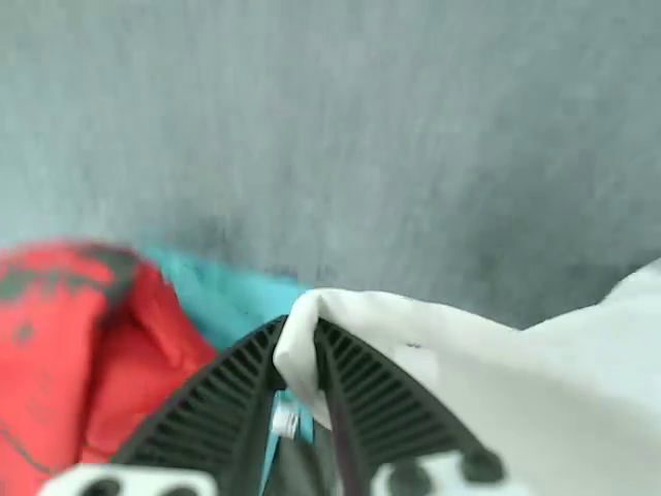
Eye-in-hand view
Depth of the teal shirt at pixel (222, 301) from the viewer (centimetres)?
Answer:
I'd say 28.2 cm.
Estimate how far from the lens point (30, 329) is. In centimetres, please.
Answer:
Close to 20.5 cm.
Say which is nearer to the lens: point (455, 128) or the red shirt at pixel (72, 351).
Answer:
The red shirt at pixel (72, 351) is closer.
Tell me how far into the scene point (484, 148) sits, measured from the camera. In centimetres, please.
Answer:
30.2 cm or so.
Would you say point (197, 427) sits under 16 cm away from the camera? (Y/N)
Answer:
Y
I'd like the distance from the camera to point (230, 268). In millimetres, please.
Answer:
About 309 mm.
